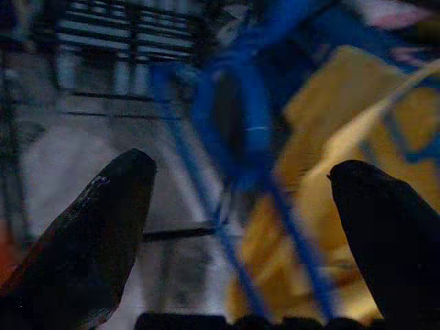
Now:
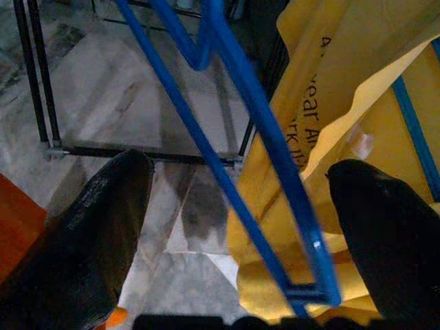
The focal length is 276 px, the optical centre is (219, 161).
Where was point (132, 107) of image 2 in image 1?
hidden
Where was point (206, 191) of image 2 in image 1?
[190, 263]
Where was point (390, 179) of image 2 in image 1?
on the gripper
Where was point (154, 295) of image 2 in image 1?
out of view
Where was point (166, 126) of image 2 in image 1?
hidden
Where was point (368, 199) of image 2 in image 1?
on the gripper
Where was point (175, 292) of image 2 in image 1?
out of view
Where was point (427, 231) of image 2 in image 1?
on the gripper
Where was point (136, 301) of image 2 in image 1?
out of view
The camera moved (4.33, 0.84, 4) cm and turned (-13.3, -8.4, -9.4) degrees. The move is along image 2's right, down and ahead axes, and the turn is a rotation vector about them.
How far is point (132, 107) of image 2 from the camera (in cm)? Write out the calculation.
Same point in image 1: hidden, so can't triangulate
Estimated depth ≈ 91.0 cm
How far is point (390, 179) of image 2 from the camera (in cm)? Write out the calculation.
Same point in image 1: it moves with the camera, so can't triangulate
Estimated depth ≈ 7.9 cm
